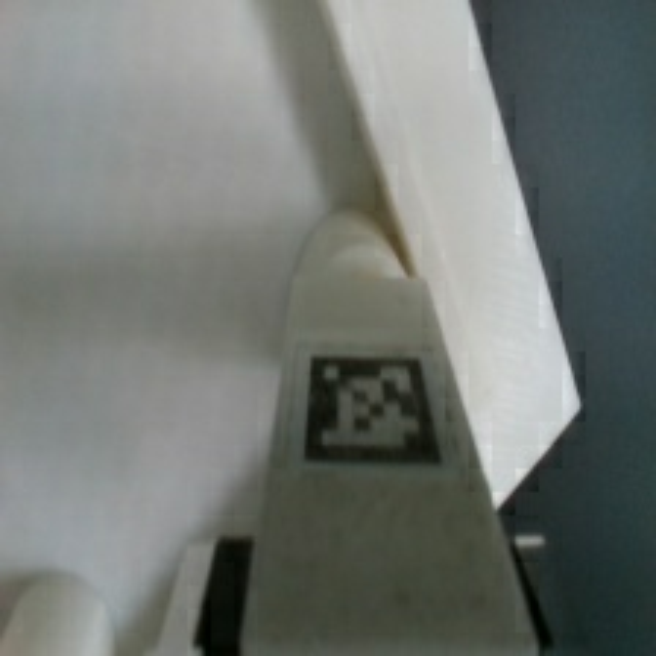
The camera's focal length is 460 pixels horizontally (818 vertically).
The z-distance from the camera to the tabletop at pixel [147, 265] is 131 mm.
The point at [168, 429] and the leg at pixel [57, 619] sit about 45 mm from each other.
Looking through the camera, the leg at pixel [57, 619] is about 138 mm away.
